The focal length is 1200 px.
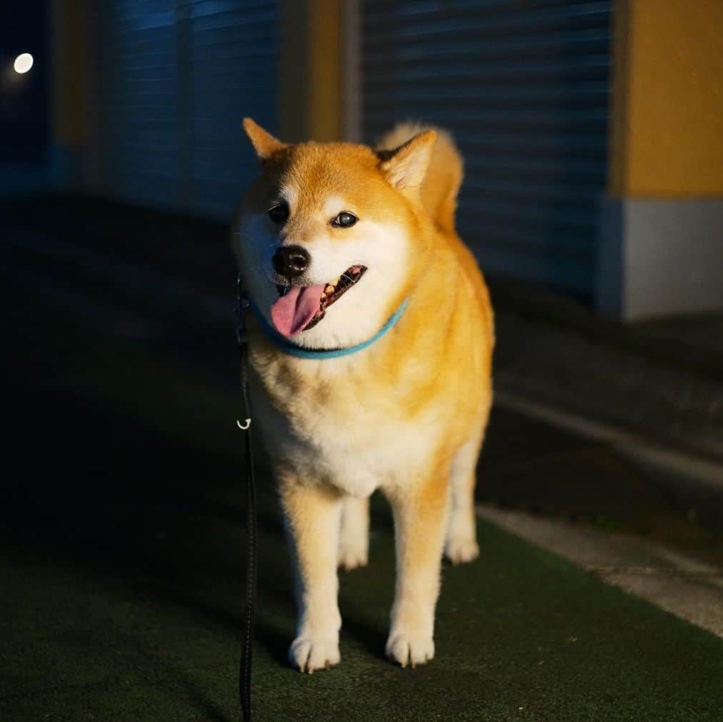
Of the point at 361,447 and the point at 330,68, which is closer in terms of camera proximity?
the point at 361,447

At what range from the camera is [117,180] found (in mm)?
16464

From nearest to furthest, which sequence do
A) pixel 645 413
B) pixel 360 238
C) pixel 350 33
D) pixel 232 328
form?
1. pixel 360 238
2. pixel 645 413
3. pixel 232 328
4. pixel 350 33

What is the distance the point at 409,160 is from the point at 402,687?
4.66ft

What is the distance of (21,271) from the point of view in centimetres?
1098

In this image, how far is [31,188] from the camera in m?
17.6

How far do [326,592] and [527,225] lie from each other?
5546 millimetres

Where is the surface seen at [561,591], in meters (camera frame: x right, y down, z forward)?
(0.64, 0.74, 3.85)

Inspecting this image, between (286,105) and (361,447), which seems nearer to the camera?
(361,447)

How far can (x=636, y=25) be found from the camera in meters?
6.73

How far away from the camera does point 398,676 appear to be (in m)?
3.30

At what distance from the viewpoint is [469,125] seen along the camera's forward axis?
908 centimetres

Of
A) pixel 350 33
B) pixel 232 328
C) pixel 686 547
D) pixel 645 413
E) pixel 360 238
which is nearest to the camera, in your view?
pixel 360 238

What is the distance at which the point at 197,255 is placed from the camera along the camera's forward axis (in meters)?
10.6

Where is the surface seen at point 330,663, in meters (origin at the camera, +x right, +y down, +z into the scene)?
(-0.09, 0.84, 3.35)

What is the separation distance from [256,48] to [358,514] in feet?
30.3

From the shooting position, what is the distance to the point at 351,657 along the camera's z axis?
3.42 meters

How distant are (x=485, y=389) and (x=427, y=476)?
0.72 metres

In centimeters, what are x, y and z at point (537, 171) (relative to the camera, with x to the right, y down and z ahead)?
(123, -132, 838)

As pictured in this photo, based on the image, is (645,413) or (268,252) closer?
(268,252)

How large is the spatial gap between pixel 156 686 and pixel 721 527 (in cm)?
220

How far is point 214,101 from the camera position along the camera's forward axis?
44.0 feet

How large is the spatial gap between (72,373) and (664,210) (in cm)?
358
